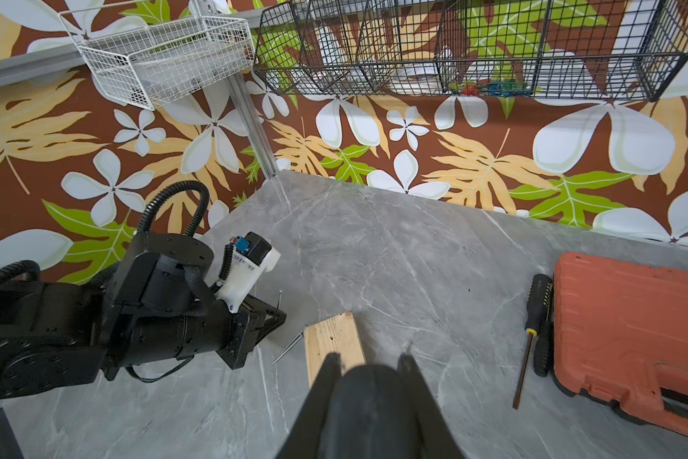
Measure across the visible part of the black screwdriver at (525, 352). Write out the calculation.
Actual size ≈ 18.4 cm
Edges: (512, 406), (545, 275)
Apparent size = √((545 − 512)² + (406 − 275)²) = 135 px
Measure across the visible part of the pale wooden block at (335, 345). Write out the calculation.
Actual size ≈ 7.8 cm
Edges: (306, 357), (358, 336)
Apparent size = √((358 − 306)² + (357 − 336)²) = 56 px
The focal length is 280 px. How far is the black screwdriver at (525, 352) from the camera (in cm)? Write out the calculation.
Depth = focal length × actual size ÷ apparent size = 280 × 18.4 ÷ 135 = 38.2 cm
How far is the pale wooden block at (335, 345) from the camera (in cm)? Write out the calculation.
Depth = focal length × actual size ÷ apparent size = 280 × 7.8 ÷ 56 = 39.0 cm
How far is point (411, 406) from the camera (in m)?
0.069
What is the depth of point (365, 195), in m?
0.726
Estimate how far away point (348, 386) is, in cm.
7.6
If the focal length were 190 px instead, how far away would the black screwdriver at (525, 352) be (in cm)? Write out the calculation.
Depth = focal length × actual size ÷ apparent size = 190 × 18.4 ÷ 135 = 25.9 cm
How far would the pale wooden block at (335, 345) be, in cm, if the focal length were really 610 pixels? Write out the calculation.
Depth = focal length × actual size ÷ apparent size = 610 × 7.8 ÷ 56 = 85.0 cm
